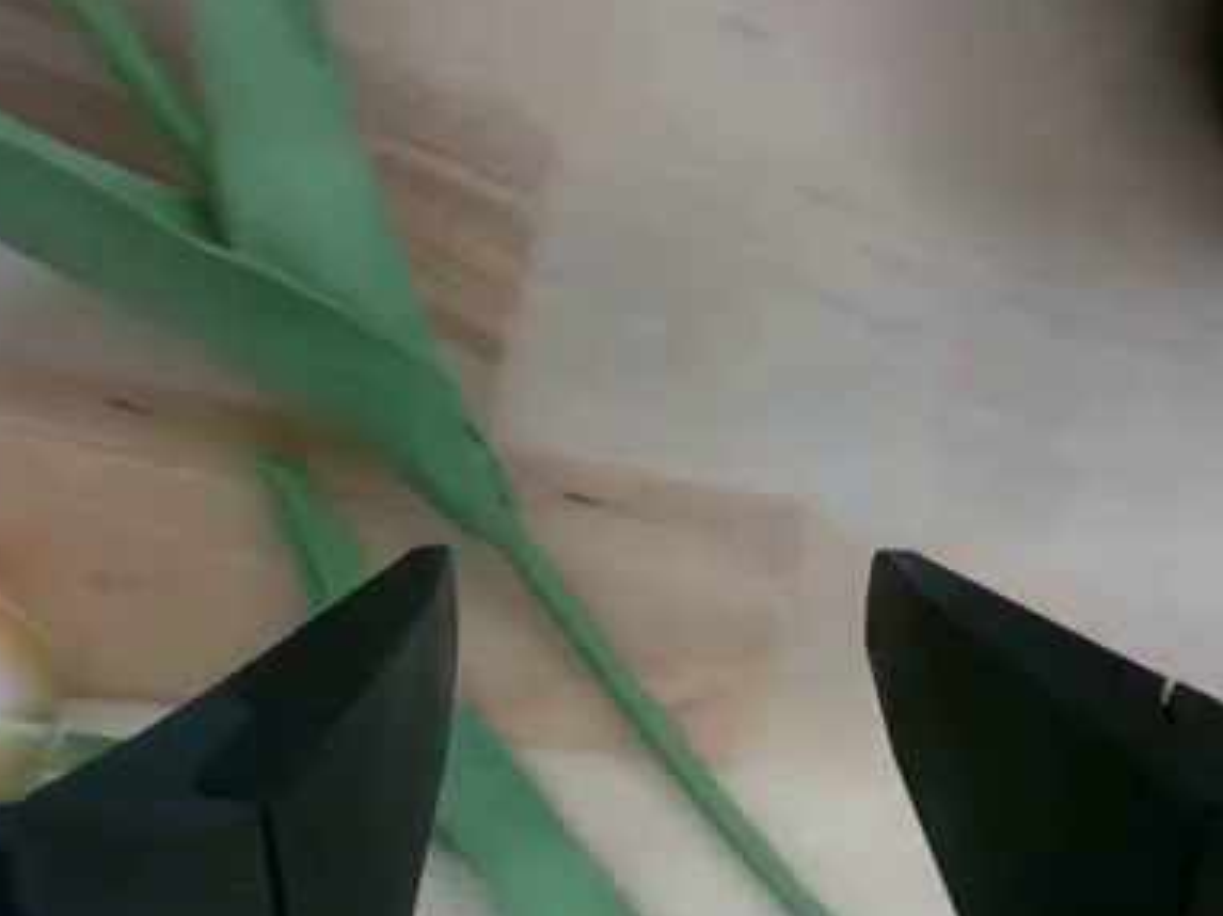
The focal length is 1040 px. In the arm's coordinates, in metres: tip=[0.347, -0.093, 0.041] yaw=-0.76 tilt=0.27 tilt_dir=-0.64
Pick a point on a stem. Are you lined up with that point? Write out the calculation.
Stem: pixel (517, 546)
Where the gripper would land: (551, 439)
Error right in the picture ~ -0.005 m
Error up in the picture ~ -0.016 m
Picture right, in the arm's axes = (cos(yaw), sin(yaw)) = (cos(-0.76), sin(-0.76)) = (0.725, -0.689)
Picture up, in the arm's axes = (-sin(yaw), cos(yaw)) = (0.689, 0.725)
Move = error right * picture right + error up * picture up = -0.005 * (0.725, -0.689) + (-0.016) * (0.689, 0.725) = (-0.015, -0.008) m
New position = tip + move = (0.347, -0.093) + (-0.015, -0.008) = (0.332, -0.101) m
Length of the move = sqrt((-0.015)**2 + (-0.008)**2) = 0.017 m
Lined up (within 0.02 m)? 0.017 < 0.02, so yes
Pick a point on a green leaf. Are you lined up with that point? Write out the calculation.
Green leaf: pixel (296, 180)
Where the gripper would land: (551, 439)
Error right in the picture ~ -0.034 m
Error up in the picture ~ 0.040 m
Picture right, in the arm's axes = (cos(yaw), sin(yaw)) = (cos(-0.76), sin(-0.76)) = (0.725, -0.689)
Picture up, in the arm's axes = (-sin(yaw), cos(yaw)) = (0.689, 0.725)
Move = error right * picture right + error up * picture up = -0.034 * (0.725, -0.689) + 0.040 * (0.689, 0.725) = (0.003, 0.052) m
New position = tip + move = (0.347, -0.093) + (0.003, 0.052) = (0.350, -0.041) m
Length of the move = sqrt(0.003**2 + 0.052**2) = 0.052 m
Lined up (within 0.02 m)? 0.052 >= 0.02, so no
